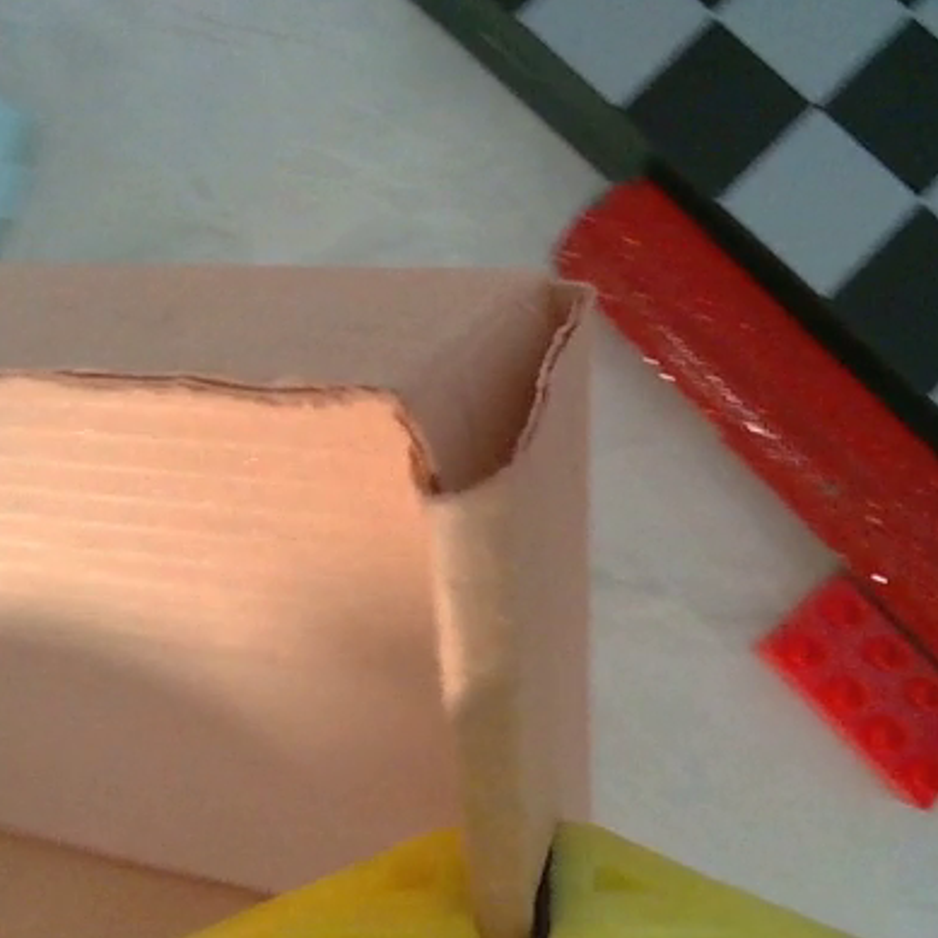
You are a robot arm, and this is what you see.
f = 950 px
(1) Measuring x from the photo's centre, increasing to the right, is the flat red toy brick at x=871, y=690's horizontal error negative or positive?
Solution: Positive
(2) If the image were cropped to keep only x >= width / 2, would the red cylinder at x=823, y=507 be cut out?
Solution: No
